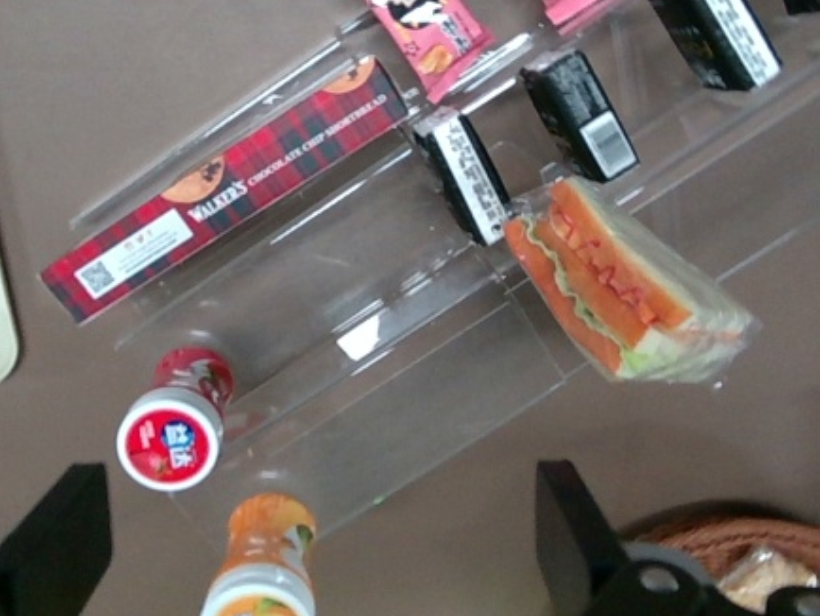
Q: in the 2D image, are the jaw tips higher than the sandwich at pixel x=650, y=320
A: no
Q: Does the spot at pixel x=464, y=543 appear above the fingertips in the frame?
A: no
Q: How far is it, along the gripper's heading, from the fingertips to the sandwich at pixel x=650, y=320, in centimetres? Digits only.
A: 14.8
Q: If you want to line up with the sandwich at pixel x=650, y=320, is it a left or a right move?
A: right
